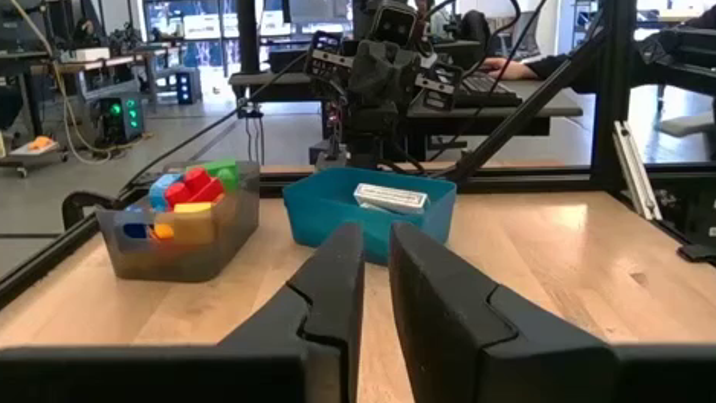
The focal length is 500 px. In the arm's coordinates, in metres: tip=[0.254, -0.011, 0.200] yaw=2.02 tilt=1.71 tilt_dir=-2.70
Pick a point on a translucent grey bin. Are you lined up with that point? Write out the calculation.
Translucent grey bin: at (183, 252)
Where the gripper would land if lowered straight down: below the image
Error right in the image ≈ -0.165 m
Error up in the image ≈ 0.376 m
Image right, in the arm's axes = (cos(yaw), sin(yaw)) = (cos(2.02), sin(2.02)) = (-0.434, 0.901)
Image up, in the arm's axes = (-sin(yaw), cos(yaw)) = (-0.901, -0.434)
Move = error right · image right + error up · image up = -0.165 · (-0.434, 0.901) + 0.376 · (-0.901, -0.434) = (-0.267, -0.312) m
Goal = tip + move = (0.254, -0.011) + (-0.267, -0.312) = (-0.013, -0.323) m
Distance to move = √((-0.267)² + (-0.312)²) = 0.411 m
Lined up (within 0.02 m)? 0.411 ≥ 0.02, so no
